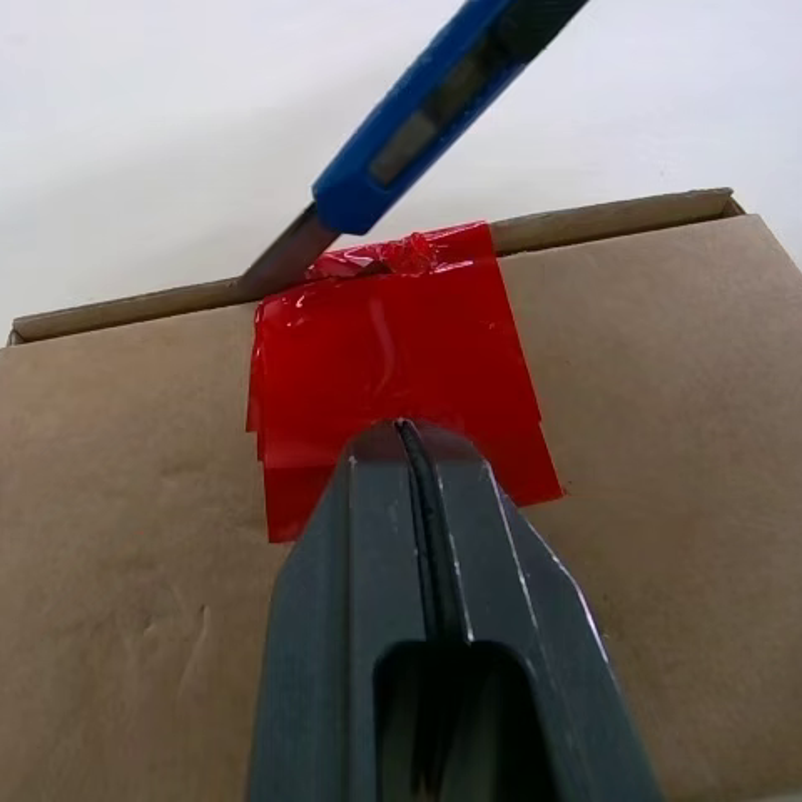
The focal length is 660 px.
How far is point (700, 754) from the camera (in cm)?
8.2
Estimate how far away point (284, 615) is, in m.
0.061
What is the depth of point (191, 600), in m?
0.096
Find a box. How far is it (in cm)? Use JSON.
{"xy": [715, 416], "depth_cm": 10.6}
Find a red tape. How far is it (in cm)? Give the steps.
Location: (415, 341)
Endpoints: (248, 414), (523, 359)
Size in the image = √((523 − 248)² + (414 − 359)²) = 280 px
True size ≈ 4.8 cm
Depth = focal length × true size / size in the image = 660 × 4.8 / 280 = 11.3 cm
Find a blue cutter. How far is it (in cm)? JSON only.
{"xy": [370, 166], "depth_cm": 11.5}
